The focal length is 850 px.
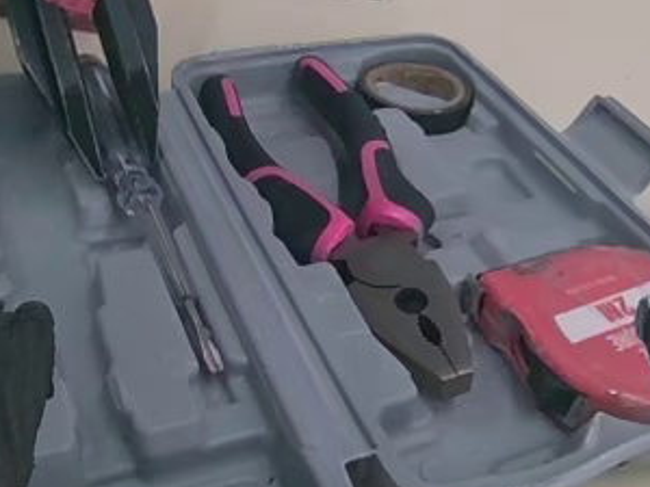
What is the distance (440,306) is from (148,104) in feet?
0.34

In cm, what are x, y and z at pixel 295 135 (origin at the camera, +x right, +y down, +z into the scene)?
(-1.1, -3.7, 29.2)

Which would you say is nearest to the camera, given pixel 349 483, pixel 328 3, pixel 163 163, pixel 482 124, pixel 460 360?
pixel 349 483

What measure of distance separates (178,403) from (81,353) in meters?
0.03

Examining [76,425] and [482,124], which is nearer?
[76,425]

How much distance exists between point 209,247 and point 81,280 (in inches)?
1.38

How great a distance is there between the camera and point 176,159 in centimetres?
25.6

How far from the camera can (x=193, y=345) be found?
0.21 m

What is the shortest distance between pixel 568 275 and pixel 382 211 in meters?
0.06

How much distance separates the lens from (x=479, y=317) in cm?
23.7

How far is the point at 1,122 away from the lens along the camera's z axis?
276 mm

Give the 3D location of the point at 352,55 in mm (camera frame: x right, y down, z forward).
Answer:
(10, -72, 325)

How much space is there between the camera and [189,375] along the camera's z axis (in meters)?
0.20

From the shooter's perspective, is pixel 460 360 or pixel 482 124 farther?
pixel 482 124

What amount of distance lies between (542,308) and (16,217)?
14.7cm

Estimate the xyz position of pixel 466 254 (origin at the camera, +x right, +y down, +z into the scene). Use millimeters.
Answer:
(41, 3, 254)

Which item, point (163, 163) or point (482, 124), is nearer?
point (163, 163)

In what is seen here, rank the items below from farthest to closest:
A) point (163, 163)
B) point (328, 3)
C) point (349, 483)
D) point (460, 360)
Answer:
point (328, 3), point (163, 163), point (460, 360), point (349, 483)

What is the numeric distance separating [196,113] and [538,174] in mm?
116

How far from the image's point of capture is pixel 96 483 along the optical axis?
0.601ft

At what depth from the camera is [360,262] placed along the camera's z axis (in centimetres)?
23.7

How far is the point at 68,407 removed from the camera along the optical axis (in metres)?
0.19

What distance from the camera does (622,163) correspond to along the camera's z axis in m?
0.28
